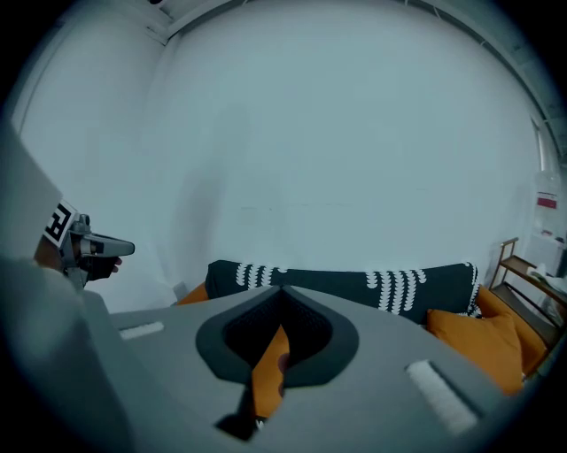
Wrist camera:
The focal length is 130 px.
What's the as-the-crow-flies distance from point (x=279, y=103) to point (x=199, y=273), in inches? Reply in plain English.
Measured in 3D, the distance from point (x=279, y=103) to point (x=199, y=273) is 39.8 in.
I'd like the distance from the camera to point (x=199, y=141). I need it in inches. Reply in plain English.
Point (x=199, y=141) is at a depth of 21.9 in.
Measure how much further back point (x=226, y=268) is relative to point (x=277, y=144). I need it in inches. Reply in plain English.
The depth offset of point (x=226, y=268) relative to point (x=277, y=144) is 5.2 in.
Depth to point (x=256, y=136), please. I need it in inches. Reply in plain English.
Point (x=256, y=136) is at a depth of 19.6 in.
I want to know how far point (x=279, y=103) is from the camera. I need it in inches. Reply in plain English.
The distance between the lens and point (x=279, y=103) is 17.6 in.
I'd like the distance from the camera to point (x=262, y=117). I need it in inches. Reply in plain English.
In this image, the depth of point (x=262, y=117) is roughly 18.7 in.
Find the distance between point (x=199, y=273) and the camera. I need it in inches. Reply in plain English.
Point (x=199, y=273) is at a depth of 29.1 in.
